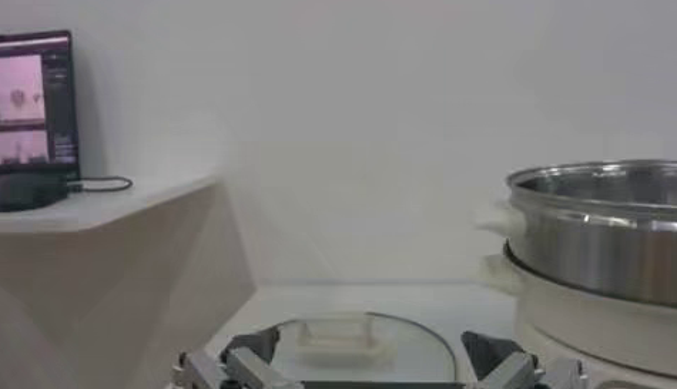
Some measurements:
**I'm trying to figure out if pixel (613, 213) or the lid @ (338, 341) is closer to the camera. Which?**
pixel (613, 213)

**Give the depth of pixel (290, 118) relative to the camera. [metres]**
0.797 metres

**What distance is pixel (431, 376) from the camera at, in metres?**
0.519 metres

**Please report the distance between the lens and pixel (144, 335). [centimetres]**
93.1 centimetres

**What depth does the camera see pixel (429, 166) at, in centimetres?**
75.8 centimetres

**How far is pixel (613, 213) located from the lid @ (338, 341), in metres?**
0.382 metres

